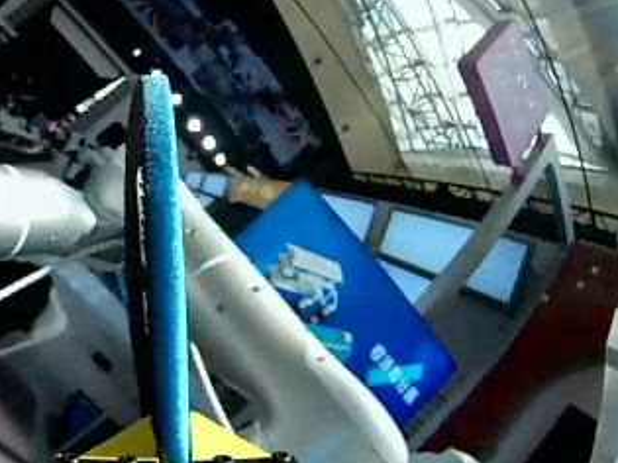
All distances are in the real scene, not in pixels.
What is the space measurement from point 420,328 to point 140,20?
4824 mm

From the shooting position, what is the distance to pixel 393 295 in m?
1.612

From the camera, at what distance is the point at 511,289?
2607 mm

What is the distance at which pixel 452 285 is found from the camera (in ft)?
6.555

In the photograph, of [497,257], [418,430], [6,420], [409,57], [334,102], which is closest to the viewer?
[6,420]

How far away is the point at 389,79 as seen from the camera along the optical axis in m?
5.127

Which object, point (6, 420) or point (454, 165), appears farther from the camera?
point (454, 165)

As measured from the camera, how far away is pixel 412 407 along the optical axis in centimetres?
158.1

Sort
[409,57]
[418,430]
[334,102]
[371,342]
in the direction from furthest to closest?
[334,102] → [409,57] → [418,430] → [371,342]

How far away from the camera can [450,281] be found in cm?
200.1

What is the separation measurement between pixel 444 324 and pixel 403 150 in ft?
11.165

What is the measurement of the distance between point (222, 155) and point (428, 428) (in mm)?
4318

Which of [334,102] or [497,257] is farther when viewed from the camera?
[334,102]

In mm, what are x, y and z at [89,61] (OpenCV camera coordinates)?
(-2488, -2115, 4183)

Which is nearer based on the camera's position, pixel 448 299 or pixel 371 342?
pixel 371 342

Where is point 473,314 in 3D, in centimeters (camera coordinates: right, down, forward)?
(116.6, 53.4, 267.4)

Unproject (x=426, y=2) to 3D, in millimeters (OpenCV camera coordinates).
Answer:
(1542, -2568, 4176)

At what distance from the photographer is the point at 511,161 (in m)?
2.020

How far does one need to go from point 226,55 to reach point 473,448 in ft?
16.682

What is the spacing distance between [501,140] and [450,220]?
1469 millimetres

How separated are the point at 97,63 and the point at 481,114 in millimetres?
4321

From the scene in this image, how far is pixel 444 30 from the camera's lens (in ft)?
13.945

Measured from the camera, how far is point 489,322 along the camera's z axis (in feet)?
8.399
